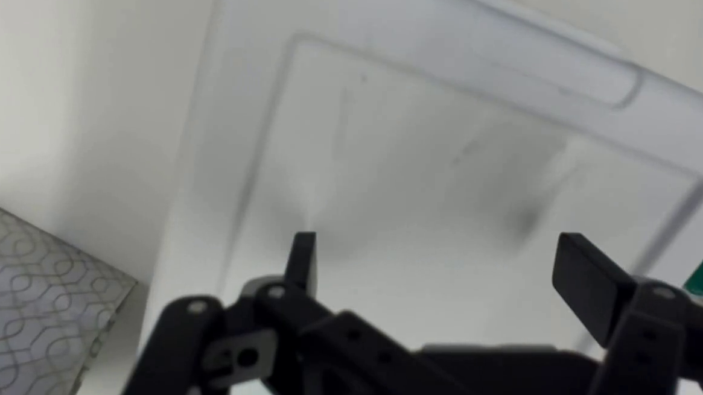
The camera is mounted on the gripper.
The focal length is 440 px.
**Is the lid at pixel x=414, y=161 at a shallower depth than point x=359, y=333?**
Nope

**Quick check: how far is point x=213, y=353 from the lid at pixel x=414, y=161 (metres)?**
0.086 metres

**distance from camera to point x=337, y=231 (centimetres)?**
16.0 centimetres

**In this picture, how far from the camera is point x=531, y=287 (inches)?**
6.9 inches

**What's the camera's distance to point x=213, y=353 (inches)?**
4.1 inches

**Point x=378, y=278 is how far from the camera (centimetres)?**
17.0 centimetres

